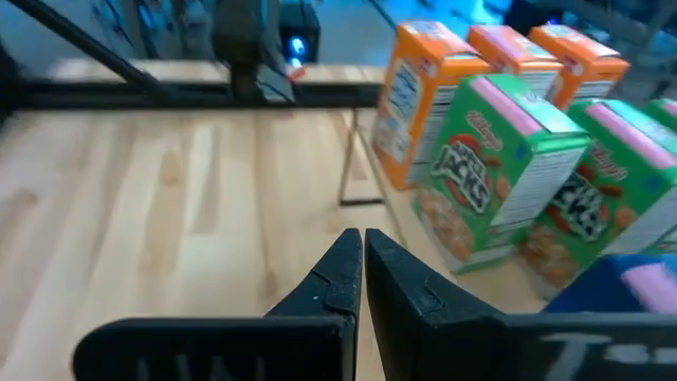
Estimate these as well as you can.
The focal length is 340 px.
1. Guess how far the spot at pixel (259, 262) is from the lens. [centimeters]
41.0cm
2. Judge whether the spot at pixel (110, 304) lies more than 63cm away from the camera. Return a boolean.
false
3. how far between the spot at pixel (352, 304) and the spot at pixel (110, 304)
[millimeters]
388mm
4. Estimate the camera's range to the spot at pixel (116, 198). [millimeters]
454mm
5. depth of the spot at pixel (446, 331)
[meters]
0.048m
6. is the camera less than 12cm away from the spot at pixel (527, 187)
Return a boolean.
false
